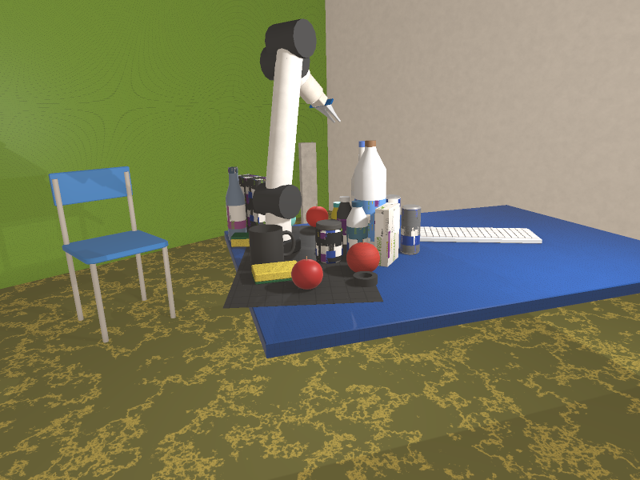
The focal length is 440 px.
The photo places the keyboard seen at x=478, y=235 at a depth of 1.3 meters.
Seen from the camera, the jar seen at x=329, y=241 lies at a depth of 1.1 meters.
The distance between the lens and the point at x=404, y=248 is 1.2 meters.
Seen from the camera, the can seen at x=410, y=229 lies at a depth of 1.2 meters.
The mug seen at x=268, y=244 lies at roughly 1.1 meters from the camera.
The range from the camera to the point at x=290, y=170 is 1.2 meters.
